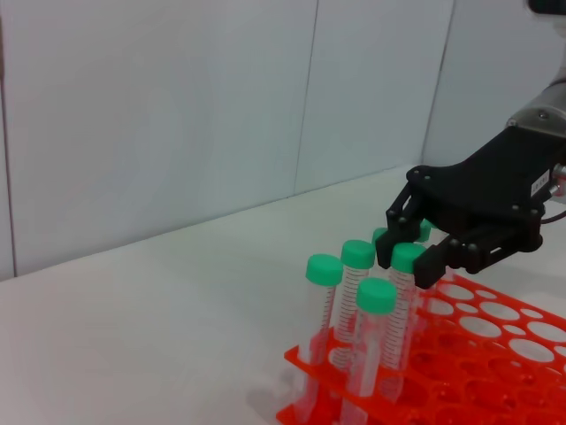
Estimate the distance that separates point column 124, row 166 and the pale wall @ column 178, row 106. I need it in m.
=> Roughly 0.086 m.
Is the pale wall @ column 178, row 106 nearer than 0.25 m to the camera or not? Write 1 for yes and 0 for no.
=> 0
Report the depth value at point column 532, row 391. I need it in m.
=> Close to 0.323 m.
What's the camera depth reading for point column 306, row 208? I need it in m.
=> I'd estimate 0.731 m.
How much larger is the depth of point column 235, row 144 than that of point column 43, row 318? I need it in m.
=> About 0.217 m further away.
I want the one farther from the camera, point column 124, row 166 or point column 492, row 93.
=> Point column 492, row 93 sits farther back.
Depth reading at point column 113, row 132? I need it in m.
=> It's about 0.519 m away.
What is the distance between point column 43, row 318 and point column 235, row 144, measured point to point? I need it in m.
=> About 0.305 m, straight-line.
